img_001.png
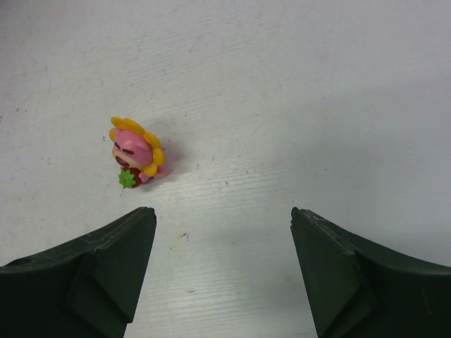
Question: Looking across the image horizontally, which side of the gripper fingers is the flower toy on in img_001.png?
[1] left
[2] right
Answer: 1

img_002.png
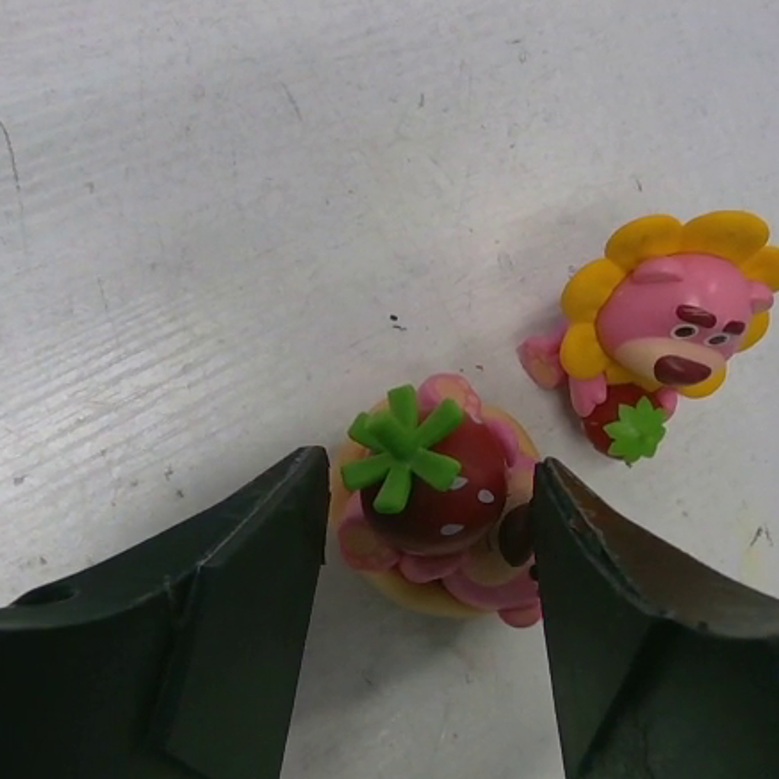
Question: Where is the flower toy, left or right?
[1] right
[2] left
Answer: 1

